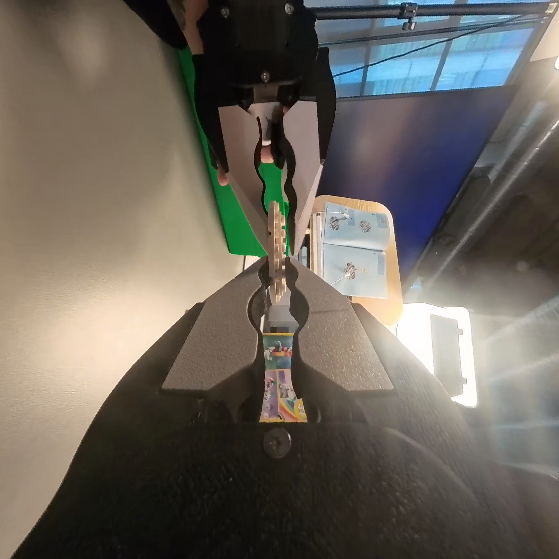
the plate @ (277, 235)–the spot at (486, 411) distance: 3.655 m
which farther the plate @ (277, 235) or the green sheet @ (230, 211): the green sheet
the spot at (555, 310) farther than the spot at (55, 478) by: 1.636 m
